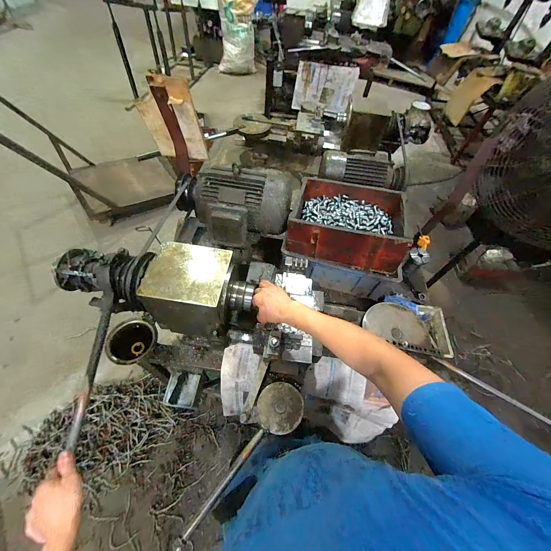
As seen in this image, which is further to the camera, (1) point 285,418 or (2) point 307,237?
(2) point 307,237

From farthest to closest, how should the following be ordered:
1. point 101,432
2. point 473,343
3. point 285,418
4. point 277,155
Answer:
point 473,343 > point 277,155 > point 101,432 > point 285,418

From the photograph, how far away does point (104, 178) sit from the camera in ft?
6.743

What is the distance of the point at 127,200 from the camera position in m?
2.137

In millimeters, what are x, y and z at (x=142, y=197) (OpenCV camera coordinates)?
(-1135, -670, 2133)

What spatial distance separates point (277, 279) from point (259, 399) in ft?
1.106

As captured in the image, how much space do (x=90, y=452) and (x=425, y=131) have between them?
7.016 feet

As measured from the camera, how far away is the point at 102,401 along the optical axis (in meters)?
1.179

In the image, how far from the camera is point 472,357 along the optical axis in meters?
1.638

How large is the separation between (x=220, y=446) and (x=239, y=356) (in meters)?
0.789

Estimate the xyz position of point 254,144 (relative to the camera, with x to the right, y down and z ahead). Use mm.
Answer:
(-117, -716, 1362)

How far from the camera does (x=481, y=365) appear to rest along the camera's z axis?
1.618 m

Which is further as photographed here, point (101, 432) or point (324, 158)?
point (101, 432)

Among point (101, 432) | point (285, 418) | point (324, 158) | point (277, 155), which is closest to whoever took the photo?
point (285, 418)

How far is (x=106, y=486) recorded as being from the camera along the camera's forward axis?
1101mm

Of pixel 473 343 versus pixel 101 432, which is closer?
pixel 101 432

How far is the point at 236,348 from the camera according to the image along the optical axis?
75.1cm

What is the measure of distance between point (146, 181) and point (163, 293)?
6.644 feet

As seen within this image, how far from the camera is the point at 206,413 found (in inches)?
50.60

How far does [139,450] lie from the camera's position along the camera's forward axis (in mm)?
1164

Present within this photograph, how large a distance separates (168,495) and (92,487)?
1.053 feet

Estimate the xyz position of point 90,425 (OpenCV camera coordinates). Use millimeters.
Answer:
(-841, 685, 1137)

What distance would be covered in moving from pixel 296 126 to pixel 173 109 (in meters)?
0.662
